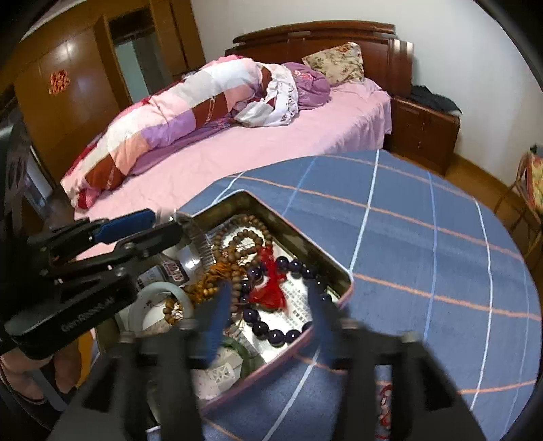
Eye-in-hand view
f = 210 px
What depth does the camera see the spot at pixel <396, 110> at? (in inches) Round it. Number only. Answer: 41
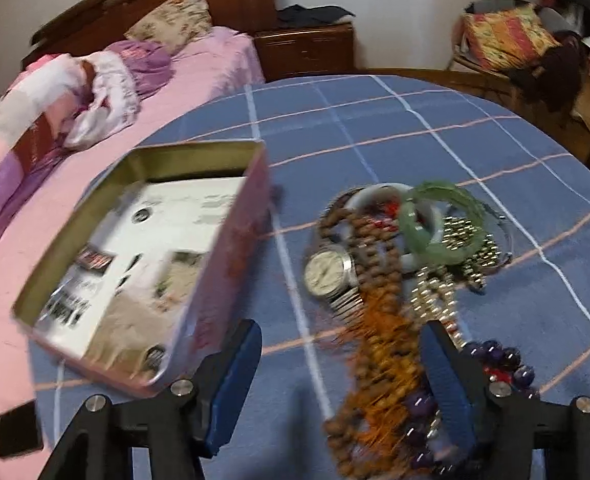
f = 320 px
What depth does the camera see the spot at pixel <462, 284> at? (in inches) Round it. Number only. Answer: 7
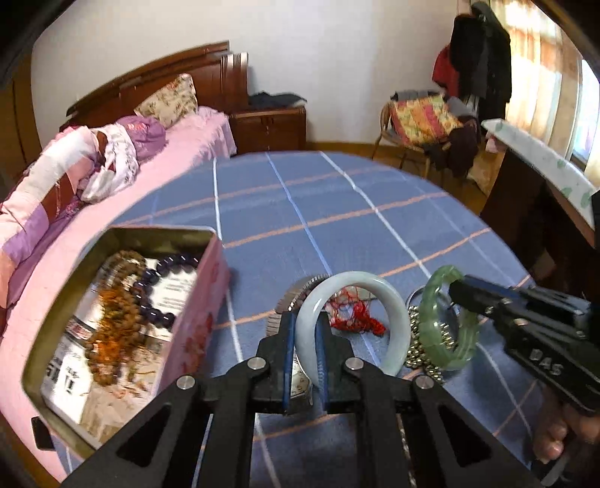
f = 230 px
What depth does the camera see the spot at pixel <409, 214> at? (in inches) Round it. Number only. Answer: 10
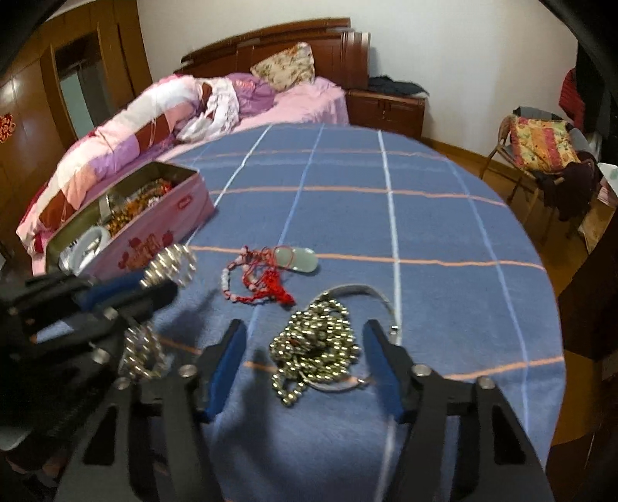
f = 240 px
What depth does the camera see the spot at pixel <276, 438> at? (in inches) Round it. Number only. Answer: 4
